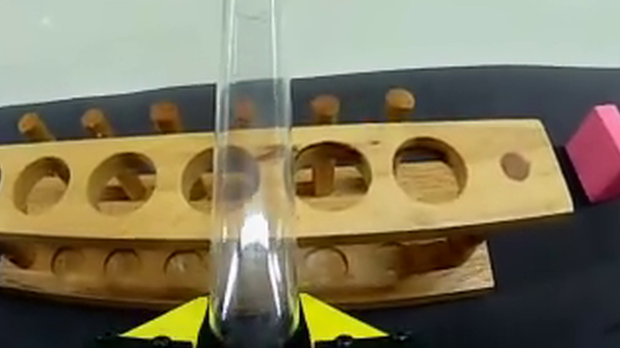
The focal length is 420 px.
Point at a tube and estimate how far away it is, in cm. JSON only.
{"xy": [255, 300], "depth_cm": 9.1}
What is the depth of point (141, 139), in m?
0.124
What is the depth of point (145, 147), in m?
0.121
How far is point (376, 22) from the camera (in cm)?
157.7
